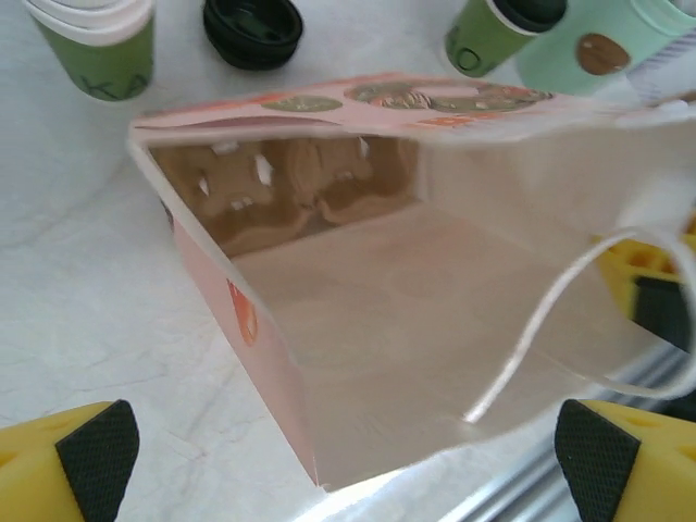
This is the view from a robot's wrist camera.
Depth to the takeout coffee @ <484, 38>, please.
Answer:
Around 42.0cm
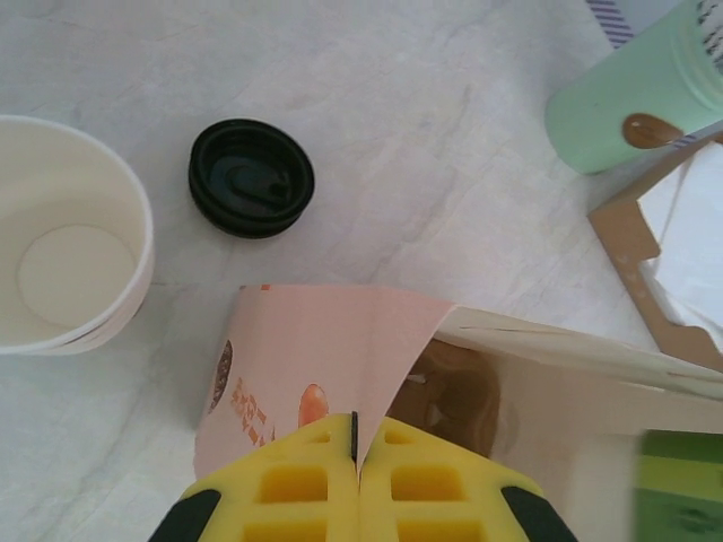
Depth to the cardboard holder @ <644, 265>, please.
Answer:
Around 45.1cm
